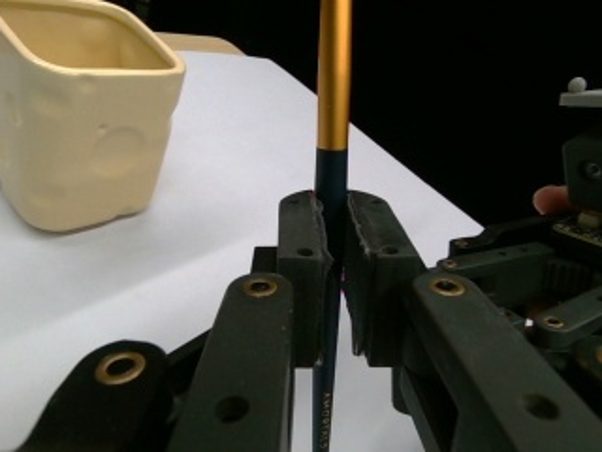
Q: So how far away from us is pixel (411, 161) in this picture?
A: 1.157 m
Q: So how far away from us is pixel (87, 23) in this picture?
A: 0.242 m
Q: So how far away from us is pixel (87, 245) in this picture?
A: 0.250 m
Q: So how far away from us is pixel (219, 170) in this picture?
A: 0.360 m
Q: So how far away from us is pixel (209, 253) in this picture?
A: 0.286 m
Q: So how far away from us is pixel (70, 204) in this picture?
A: 0.228 m
